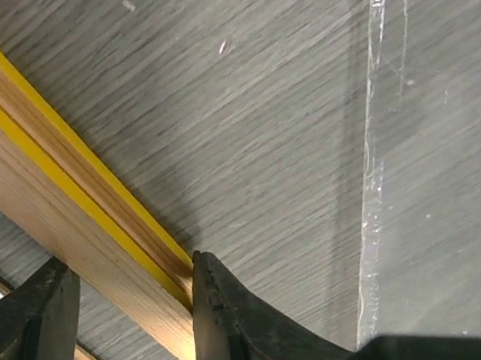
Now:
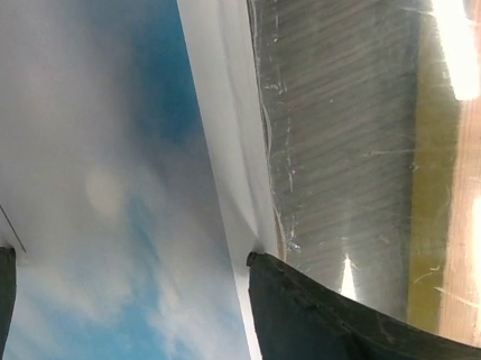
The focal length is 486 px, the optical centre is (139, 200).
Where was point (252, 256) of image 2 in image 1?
on the gripper
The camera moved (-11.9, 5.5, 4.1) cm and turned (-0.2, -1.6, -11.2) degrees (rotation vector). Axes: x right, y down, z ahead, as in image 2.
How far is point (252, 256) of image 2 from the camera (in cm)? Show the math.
Same point in image 1: it moves with the camera, so can't triangulate
Depth ~ 14.7 cm
